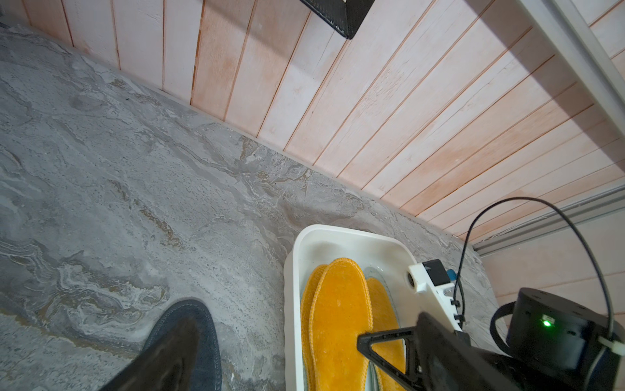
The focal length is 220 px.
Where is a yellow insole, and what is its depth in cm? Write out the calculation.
Position in the image: (341, 318)
Endpoints: (309, 324), (372, 324)
Apparent size = 372 - 309 = 63 px
Physical size ~ 8.2 cm
Distance from the camera = focal length * physical size / apparent size = 220 * 8.2 / 63 = 28.6 cm
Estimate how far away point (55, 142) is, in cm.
27.0
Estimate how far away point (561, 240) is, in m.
0.550
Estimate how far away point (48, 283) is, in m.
0.212
